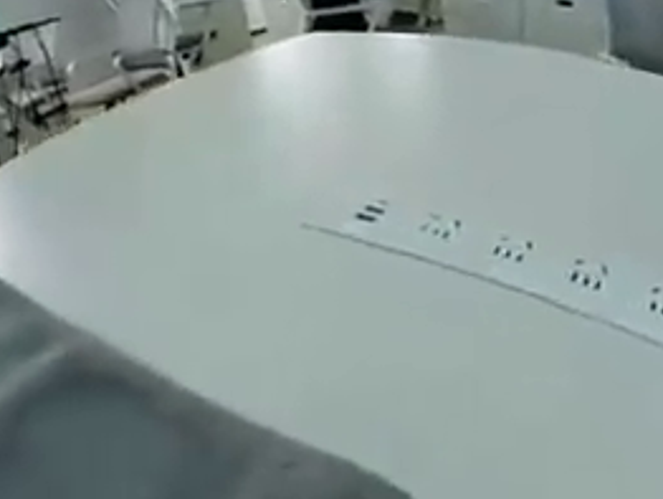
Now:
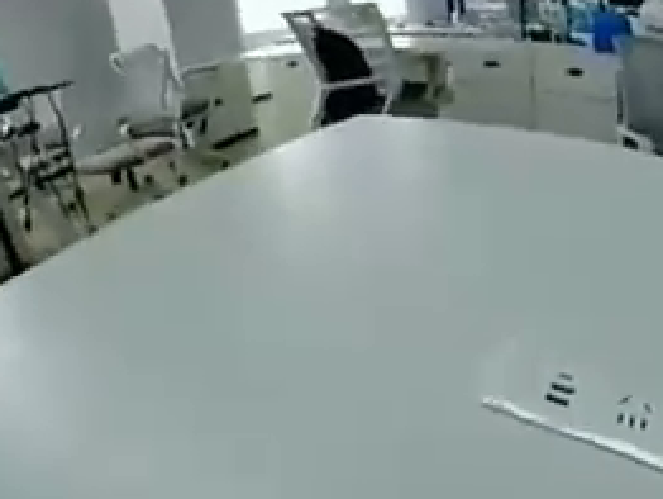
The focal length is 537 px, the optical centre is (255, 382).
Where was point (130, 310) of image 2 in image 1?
[53, 190]
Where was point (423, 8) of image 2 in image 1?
out of view
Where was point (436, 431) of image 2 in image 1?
[246, 243]
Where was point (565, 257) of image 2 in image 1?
[437, 125]
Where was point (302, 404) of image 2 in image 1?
[151, 233]
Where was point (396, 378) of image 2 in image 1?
[231, 211]
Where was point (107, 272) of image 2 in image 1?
[46, 167]
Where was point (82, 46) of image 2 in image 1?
out of view
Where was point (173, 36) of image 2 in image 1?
out of view
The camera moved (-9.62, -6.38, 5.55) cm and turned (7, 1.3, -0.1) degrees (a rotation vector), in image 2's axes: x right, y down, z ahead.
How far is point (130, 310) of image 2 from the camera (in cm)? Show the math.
Match in image 1: (53, 190)
Lens distortion: too large to triangulate
Depth ≈ 39.0 cm
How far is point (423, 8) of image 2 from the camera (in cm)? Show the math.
Match in image 1: out of view, so can't triangulate
Depth ≈ 529.4 cm
